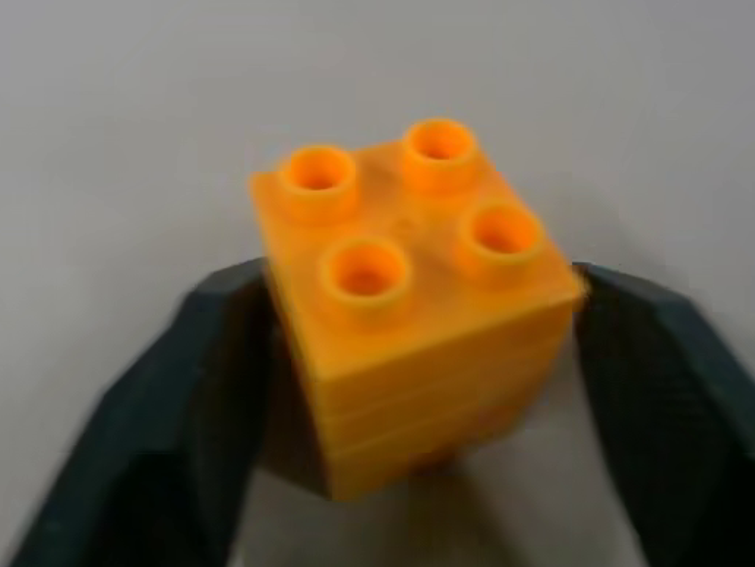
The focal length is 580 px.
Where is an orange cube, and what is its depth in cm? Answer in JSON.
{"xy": [429, 299], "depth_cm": 7.1}
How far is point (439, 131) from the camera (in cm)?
8.9
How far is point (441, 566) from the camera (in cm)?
8.1
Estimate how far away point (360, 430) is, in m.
0.073
